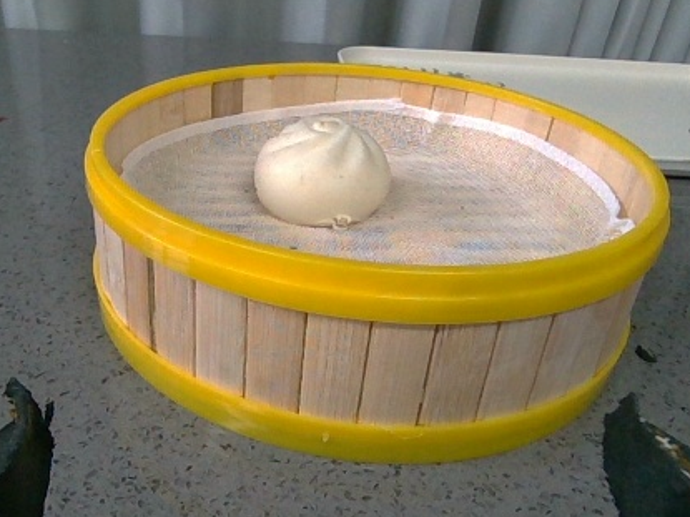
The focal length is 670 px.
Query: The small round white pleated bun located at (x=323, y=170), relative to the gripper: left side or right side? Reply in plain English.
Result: The side of the gripper that the small round white pleated bun located at (x=323, y=170) is on is the right.
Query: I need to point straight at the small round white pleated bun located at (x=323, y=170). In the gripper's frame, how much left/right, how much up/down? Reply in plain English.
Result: The in-plane displacement from the gripper axis to the small round white pleated bun located at (x=323, y=170) amounts to 2 centimetres right and 2 centimetres down.
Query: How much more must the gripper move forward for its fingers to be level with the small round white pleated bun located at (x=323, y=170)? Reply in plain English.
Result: Counting only the direction the gripper points, the small round white pleated bun located at (x=323, y=170) is ahead of the jaw tips by 18 centimetres.
